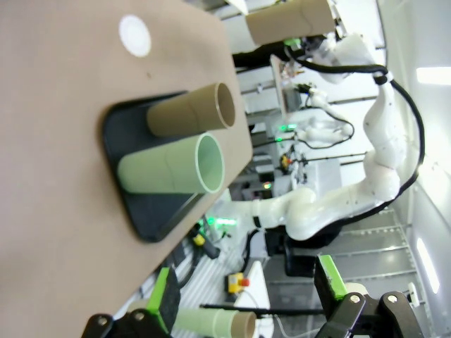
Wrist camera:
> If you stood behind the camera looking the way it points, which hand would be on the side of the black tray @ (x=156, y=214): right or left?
left
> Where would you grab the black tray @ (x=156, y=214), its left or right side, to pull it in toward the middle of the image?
right
